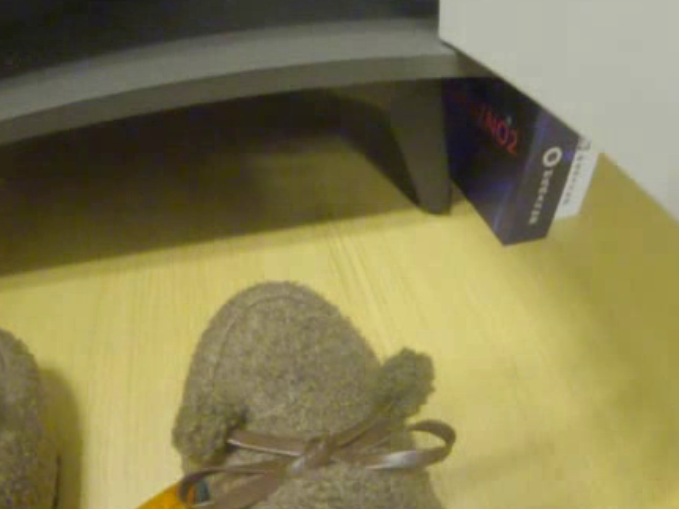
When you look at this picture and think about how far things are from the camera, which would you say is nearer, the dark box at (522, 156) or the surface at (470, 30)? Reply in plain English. Pretty sure it's the surface at (470, 30).
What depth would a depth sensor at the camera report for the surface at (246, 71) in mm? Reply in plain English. Approximately 201 mm.
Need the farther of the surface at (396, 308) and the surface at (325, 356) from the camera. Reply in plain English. The surface at (396, 308) is deeper.
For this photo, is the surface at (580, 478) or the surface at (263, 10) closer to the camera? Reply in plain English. The surface at (580, 478) is closest.
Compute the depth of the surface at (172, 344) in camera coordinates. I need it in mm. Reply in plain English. It's 234 mm away.
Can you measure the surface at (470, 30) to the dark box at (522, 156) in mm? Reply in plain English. I get 90 mm.
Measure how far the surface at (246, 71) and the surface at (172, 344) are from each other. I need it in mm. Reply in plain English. I get 150 mm.
